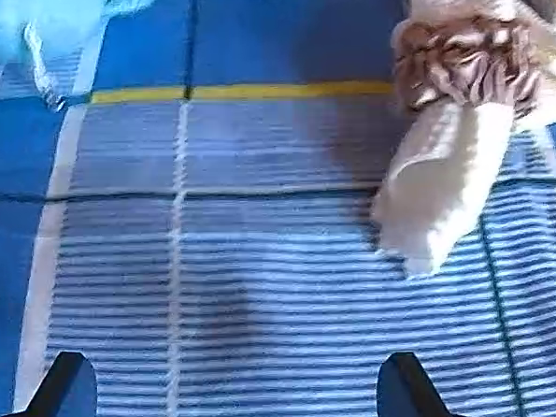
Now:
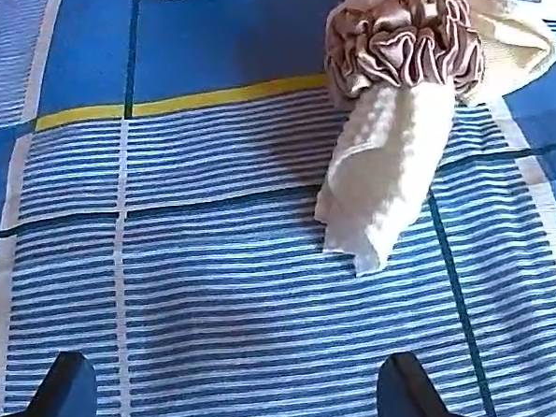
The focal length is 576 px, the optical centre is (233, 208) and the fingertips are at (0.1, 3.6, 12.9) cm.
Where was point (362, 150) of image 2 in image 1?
[426, 159]
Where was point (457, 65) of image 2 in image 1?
[519, 91]
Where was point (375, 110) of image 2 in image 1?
[440, 124]
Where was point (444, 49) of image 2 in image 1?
[512, 73]
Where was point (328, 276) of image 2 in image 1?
[380, 276]
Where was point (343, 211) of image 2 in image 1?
[402, 215]
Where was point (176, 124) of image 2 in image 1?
[235, 113]
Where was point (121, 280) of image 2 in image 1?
[177, 260]
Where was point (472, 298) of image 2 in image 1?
[512, 311]
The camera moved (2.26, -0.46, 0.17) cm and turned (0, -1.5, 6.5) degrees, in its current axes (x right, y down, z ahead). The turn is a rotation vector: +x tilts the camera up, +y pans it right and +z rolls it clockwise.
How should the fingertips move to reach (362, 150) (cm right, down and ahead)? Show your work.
In image 1: (426, 159)
Lens distortion: too large to triangulate
Depth by eye ≈ 16.0 cm
Right of the camera = (x − centre x) × depth ÷ focal length = (362 − 233) × 16.0 ÷ 576 = 3.6 cm
Down from the camera = (y − centre y) × depth ÷ focal length = (150 − 208) × 16.0 ÷ 576 = -1.6 cm
From the fingertips = (right, down, depth) − fingertips = (3.6, -1.6, 16.0) − (0.1, 3.6, 12.9) = (3.5, -5.2, 3.1) cm
Between the fingers? no
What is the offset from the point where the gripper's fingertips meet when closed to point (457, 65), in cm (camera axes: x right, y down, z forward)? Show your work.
In image 1: (519, 91)
Lens distortion: too large to triangulate
Depth by eye ≈ 15.7 cm
Right of the camera ≈ 6.6 cm
Down from the camera ≈ -4.2 cm
From the fingertips = (right, down, depth) − fingertips = (6.6, -4.2, 15.7) − (0.1, 3.6, 12.9) = (6.5, -7.8, 2.8) cm
Between the fingers? no
